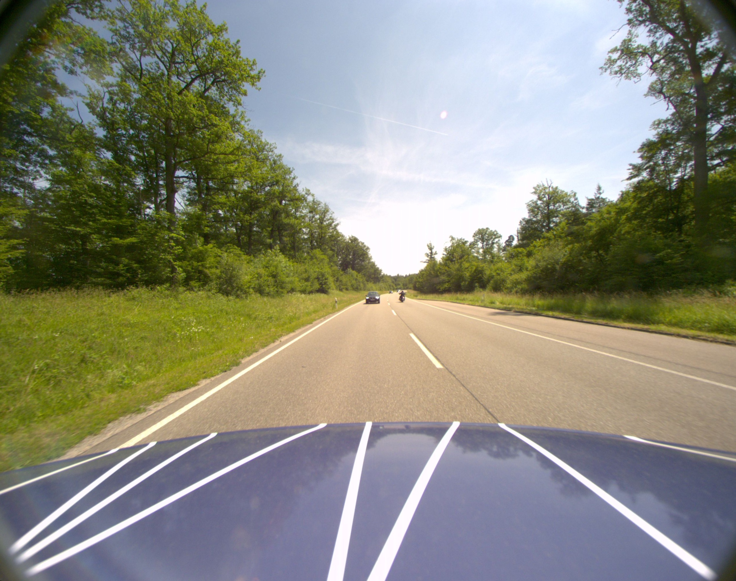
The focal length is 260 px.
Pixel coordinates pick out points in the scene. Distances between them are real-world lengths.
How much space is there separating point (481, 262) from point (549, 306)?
95.5ft

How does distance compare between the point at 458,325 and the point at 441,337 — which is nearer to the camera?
the point at 441,337

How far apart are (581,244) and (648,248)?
19.2 feet

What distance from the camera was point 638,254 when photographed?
15.8m

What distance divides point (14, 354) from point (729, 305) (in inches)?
836

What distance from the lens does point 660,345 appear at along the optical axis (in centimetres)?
685

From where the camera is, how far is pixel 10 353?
569cm

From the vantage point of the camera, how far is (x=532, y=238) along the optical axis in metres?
57.0

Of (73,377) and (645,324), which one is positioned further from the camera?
(645,324)

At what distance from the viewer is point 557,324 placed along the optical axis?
11153 mm

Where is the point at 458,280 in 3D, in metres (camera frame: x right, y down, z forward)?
(15.22, -2.25, 44.06)

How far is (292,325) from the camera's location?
14.5 m

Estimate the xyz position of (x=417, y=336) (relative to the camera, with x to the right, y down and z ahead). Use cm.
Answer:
(170, 153, 922)

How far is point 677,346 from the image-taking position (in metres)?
6.73

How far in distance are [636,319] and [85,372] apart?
19.2 meters

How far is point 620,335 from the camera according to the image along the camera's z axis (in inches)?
330

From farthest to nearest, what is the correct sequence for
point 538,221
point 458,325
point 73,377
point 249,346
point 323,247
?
1. point 323,247
2. point 538,221
3. point 458,325
4. point 249,346
5. point 73,377

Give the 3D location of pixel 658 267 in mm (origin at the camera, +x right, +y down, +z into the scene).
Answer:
(17328, -1522, 15497)

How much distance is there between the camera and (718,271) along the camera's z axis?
52.9 ft

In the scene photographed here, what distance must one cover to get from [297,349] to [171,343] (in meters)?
4.72

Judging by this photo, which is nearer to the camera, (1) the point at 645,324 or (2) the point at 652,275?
(1) the point at 645,324

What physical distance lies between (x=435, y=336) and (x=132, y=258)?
2045cm

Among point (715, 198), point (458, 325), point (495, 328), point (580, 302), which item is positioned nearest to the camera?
point (495, 328)
